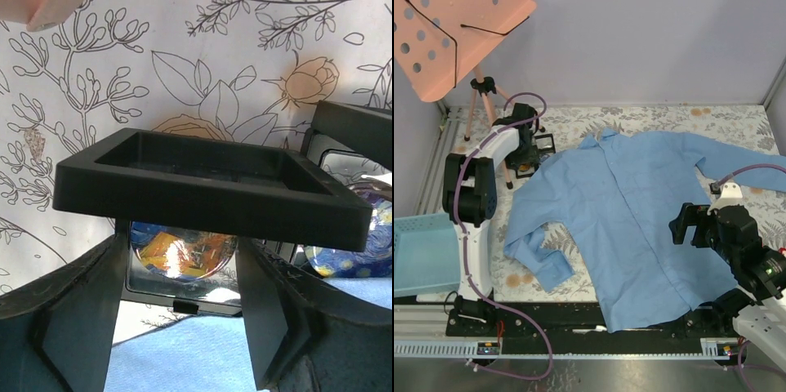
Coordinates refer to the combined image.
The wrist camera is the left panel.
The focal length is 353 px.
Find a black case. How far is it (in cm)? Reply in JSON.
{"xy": [203, 191], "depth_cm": 7.3}
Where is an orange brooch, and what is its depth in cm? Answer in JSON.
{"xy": [183, 252], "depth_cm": 14.5}
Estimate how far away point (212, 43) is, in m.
0.127
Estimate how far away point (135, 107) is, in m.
0.138
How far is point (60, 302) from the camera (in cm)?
7.8
